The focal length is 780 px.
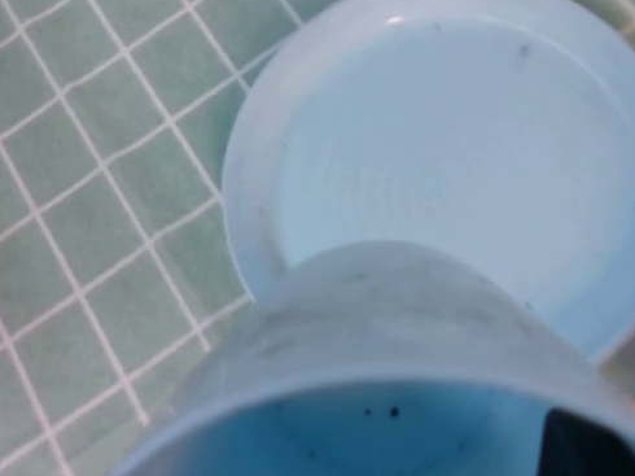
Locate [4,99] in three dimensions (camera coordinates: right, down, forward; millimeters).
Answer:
(-164, -73, 410)

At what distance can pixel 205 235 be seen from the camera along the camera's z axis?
367mm

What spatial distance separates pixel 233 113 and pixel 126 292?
0.332 ft

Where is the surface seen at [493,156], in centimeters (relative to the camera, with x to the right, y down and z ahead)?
(7.8, -3.6, 35.3)

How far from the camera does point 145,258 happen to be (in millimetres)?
369

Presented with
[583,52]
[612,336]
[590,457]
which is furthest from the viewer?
[583,52]

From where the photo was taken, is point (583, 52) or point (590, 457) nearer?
point (590, 457)

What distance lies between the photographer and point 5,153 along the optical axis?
1.313ft

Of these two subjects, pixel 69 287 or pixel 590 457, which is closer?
pixel 590 457

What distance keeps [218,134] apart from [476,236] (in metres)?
0.133

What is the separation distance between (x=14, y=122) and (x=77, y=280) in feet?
0.315

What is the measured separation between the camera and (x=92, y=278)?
1.218 ft

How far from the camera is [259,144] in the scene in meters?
0.363

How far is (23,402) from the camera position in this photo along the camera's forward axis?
0.360 meters

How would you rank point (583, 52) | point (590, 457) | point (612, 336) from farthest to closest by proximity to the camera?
point (583, 52) > point (612, 336) > point (590, 457)

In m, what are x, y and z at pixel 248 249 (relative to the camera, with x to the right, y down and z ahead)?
(-0.031, 0.005, 0.352)

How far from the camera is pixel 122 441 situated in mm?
346

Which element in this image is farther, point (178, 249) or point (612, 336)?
point (178, 249)

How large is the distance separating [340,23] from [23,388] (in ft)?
0.744

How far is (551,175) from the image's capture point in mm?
346

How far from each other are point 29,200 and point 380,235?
0.178 metres

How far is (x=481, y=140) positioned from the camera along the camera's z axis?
1.169 ft

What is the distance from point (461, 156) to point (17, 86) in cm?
23.3
